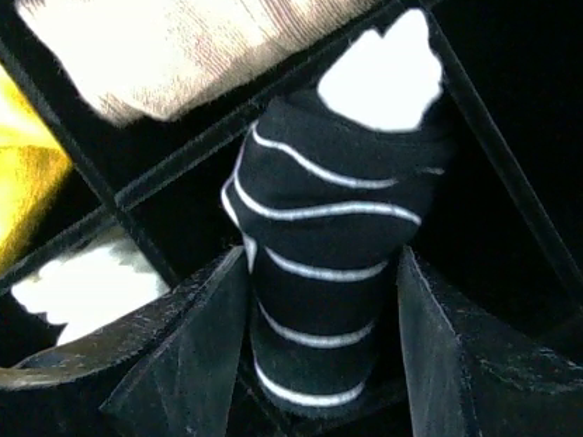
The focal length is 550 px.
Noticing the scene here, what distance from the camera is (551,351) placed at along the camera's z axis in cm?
8.1

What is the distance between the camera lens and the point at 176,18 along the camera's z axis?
12.6 cm

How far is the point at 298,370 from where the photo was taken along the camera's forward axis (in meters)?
0.140

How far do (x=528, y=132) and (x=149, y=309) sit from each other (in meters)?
0.113

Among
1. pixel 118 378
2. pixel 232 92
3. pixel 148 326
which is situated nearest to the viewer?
pixel 118 378

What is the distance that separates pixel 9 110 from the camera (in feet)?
0.479

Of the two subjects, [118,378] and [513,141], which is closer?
[118,378]

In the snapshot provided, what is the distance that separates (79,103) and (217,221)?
0.047 metres

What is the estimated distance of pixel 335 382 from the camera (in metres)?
0.140

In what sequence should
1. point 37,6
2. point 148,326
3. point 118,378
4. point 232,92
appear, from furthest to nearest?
point 232,92 → point 37,6 → point 148,326 → point 118,378

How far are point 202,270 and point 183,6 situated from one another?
0.196 ft

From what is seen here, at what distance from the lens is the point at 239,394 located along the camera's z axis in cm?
16.2

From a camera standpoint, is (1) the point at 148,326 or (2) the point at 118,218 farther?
(2) the point at 118,218

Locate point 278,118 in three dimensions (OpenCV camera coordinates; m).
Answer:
(-0.003, -0.022, 0.121)

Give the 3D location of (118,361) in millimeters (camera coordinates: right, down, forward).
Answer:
(-23, 19, 78)

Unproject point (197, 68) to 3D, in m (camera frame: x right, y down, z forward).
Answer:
(-0.023, -0.037, 0.135)

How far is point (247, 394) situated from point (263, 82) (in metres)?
0.087

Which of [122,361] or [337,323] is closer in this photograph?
[122,361]

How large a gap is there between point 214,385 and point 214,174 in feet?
0.210

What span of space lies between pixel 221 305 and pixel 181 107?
2.16 inches

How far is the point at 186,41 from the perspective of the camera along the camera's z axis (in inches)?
5.11

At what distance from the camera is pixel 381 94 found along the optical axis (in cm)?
11.6

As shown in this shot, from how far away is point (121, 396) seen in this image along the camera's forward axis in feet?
0.228
